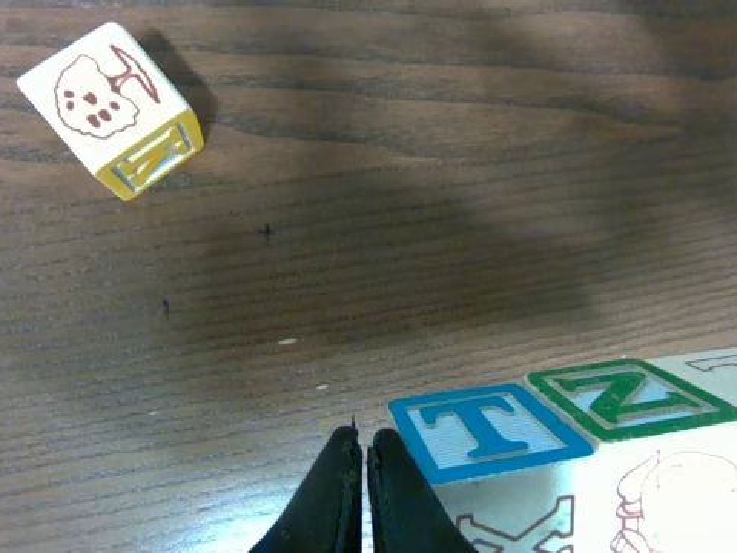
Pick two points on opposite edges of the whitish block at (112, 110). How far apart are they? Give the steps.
Physical size ≈ 3.0 cm
Edges: (69, 146), (160, 71)
Size in pixels = √((160 - 69)² + (146 - 71)²) = 118 px
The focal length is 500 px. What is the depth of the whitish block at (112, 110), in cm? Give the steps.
Distance from the camera = focal length · physical size / size in pixels = 500 · 3.0 / 118 = 12.7 cm
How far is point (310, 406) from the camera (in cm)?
15.5
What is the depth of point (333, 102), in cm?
16.7
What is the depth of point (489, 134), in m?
0.175
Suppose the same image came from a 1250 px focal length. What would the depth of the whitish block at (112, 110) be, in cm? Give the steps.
Distance from the camera = focal length · physical size / size in pixels = 1250 · 3.0 / 118 = 31.8 cm
